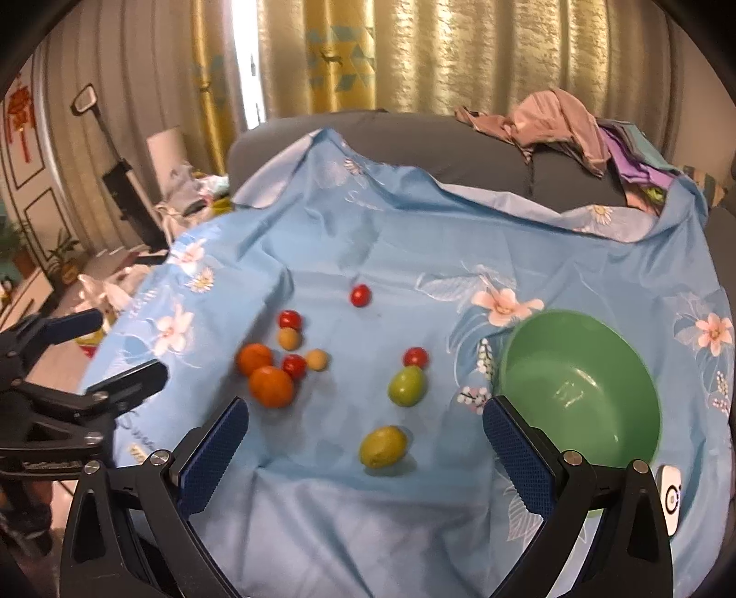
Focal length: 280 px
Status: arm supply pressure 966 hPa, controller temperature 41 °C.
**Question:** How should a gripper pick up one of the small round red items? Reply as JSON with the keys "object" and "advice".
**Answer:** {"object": "small round red item", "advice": "Close the fingers slowly around its middle and squeeze only lightly, so it is not crushed and does not roll away."}

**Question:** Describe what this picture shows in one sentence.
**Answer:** Dark robot grippers reach toward small red, orange, yellow and green fruits or vegetables and a green bowl, all on a blue floral sheet draped over a couch.

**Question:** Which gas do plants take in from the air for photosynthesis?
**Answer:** Plants take in carbon dioxide for photosynthesis.

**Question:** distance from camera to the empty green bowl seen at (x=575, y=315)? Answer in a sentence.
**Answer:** That's 25.6 cm.

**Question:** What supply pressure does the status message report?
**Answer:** The supply pressure is reported as 966 hPa.

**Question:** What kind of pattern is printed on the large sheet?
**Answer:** It has a floral pattern with pale flowers and leaves.

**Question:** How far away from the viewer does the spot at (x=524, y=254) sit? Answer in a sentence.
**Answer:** The depth is 45.5 cm.

